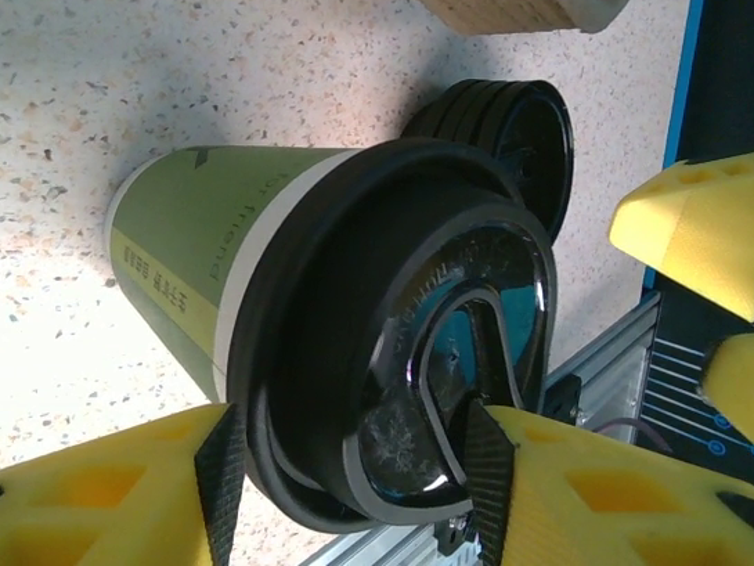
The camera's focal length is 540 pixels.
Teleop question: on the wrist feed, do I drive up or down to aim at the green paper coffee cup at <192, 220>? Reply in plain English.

Looks like up.

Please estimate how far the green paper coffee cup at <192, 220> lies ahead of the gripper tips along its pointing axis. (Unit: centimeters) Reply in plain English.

4.6 centimetres forward.

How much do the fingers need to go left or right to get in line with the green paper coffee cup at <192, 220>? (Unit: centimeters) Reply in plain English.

Estimate: 3.9 centimetres left.

